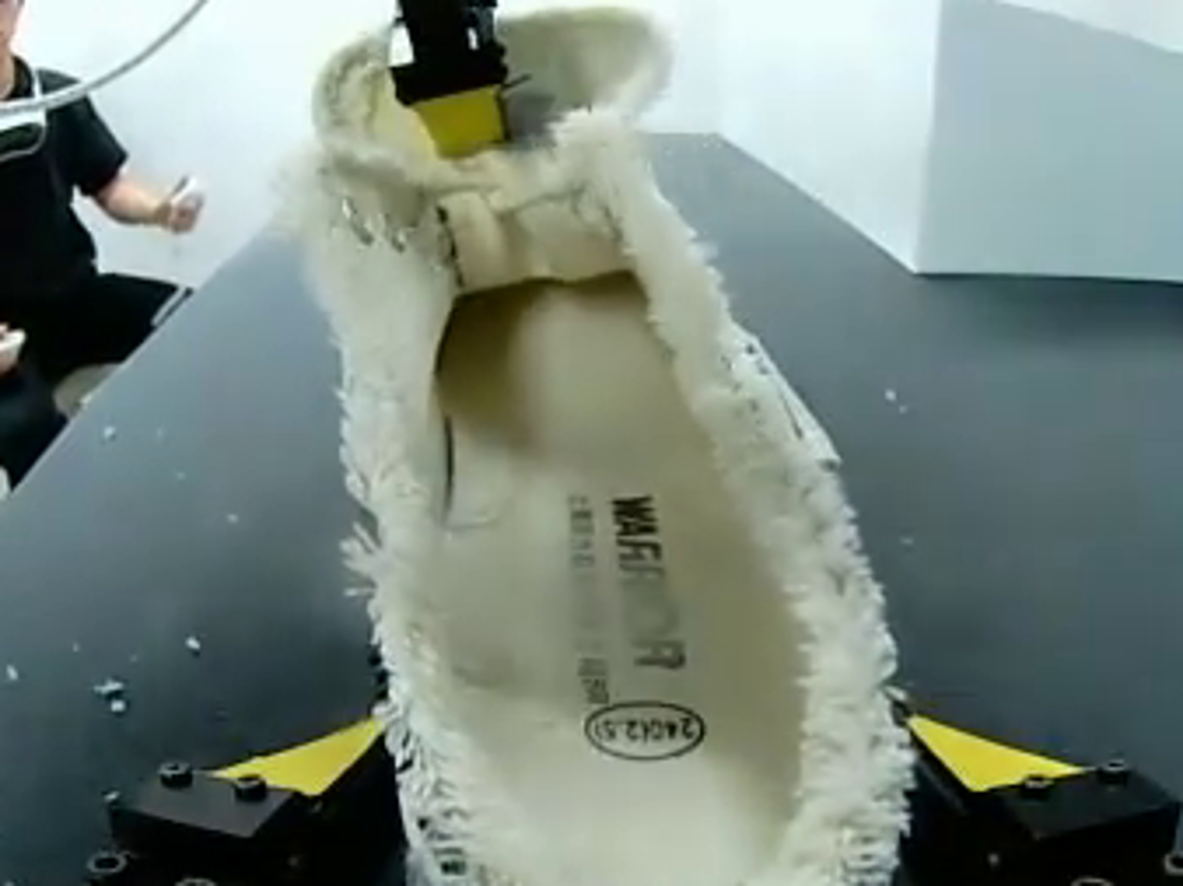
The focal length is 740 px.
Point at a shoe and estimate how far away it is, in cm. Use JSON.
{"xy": [652, 747], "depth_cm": 10.7}
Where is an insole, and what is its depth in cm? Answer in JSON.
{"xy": [621, 639], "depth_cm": 12.6}
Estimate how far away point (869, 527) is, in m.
0.18
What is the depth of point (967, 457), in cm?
20.7
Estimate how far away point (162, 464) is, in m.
0.21
